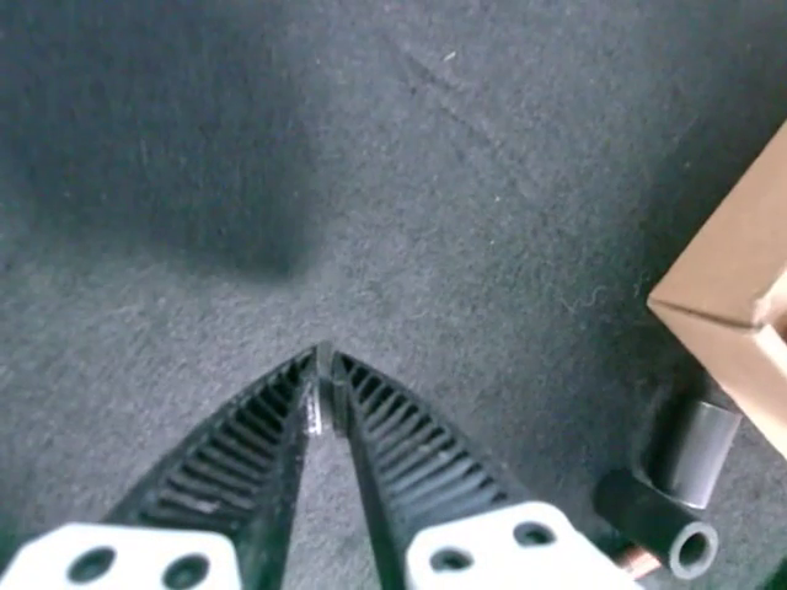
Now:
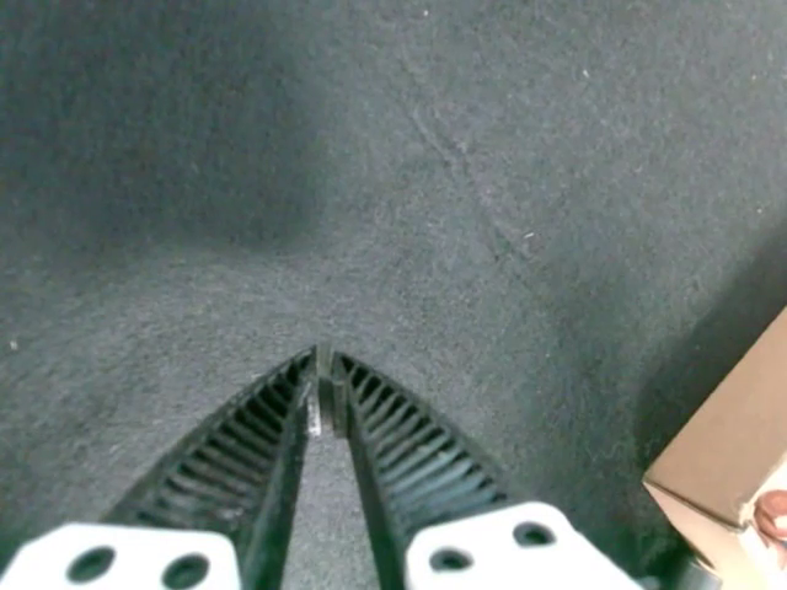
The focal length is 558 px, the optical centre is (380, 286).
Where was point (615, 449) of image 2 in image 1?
[594, 291]
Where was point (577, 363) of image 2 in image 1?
[534, 202]
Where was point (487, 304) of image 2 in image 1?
[413, 150]
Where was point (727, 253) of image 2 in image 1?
[703, 42]
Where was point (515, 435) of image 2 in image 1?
[473, 294]
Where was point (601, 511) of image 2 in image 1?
[587, 361]
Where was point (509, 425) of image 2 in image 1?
[463, 284]
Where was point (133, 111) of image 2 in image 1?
out of view
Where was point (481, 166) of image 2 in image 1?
out of view
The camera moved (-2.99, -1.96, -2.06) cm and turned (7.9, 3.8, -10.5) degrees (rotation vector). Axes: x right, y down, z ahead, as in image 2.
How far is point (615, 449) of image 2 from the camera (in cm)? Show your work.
Match in image 1: (594, 291)
Lens distortion: small
Without the rotation = (594, 291) rotated by (-7.9, -3.8, 10.5) degrees = (544, 403)
Parallax in x = 544 - 615 = -71 px
Pixels from centre = 544 - 380 = 164 px
Depth = (focal length · move right - pixels from centre · move ahead) / parallax = (558 · (-2.99) - 164 · (-2.06)) / (-71) = (-1668.42 - (-337.84)) / (-71) = -1330.58 / (-71) = 18.7 cm
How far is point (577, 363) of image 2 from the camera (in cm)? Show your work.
Match in image 1: (534, 202)
Lens distortion: small
Without the rotation = (534, 202) rotated by (-7.9, -3.8, 10.5) degrees = (499, 305)
Parallax in x = 499 - 577 = -78 px
Pixels from centre = 499 - 380 = 119 px
Depth = (focal length · move right - pixels from centre · move ahead) / parallax = (558 · (-2.99) - 119 · (-2.06)) / (-78) = (-1668.42 - (-245.14)) / (-78) = -1423.28 / (-78) = 18.2 cm
